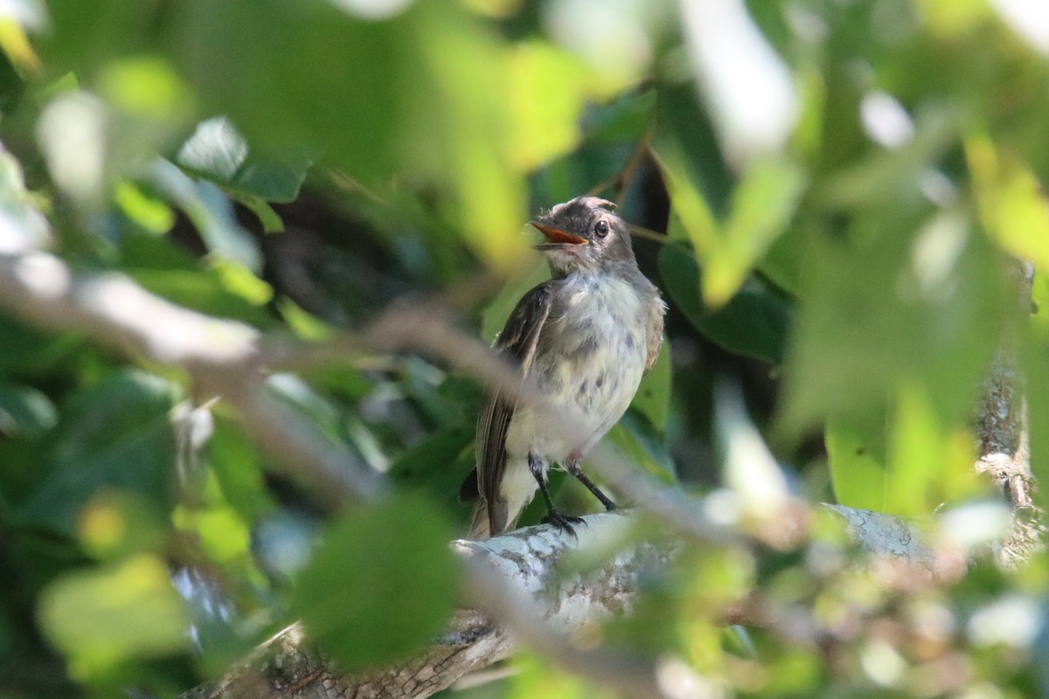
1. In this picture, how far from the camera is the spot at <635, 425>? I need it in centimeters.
about 61cm
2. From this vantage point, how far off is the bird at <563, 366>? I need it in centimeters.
about 63cm
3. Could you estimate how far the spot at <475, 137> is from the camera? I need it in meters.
about 0.30m
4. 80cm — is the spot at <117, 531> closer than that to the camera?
yes
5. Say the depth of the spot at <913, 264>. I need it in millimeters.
about 331mm
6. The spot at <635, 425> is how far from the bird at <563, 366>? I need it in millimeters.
about 37mm
